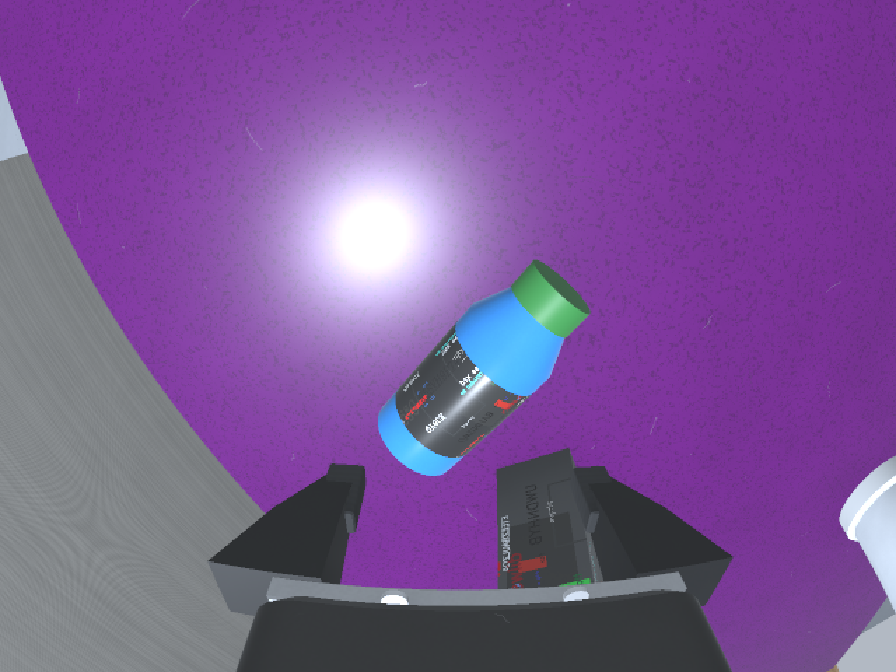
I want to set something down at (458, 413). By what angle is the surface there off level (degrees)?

about 8 degrees

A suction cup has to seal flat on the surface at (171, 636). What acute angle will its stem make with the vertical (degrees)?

about 90 degrees

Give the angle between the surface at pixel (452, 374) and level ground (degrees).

about 41 degrees

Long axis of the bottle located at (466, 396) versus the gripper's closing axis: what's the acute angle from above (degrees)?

about 55 degrees

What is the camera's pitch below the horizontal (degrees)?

about 61 degrees

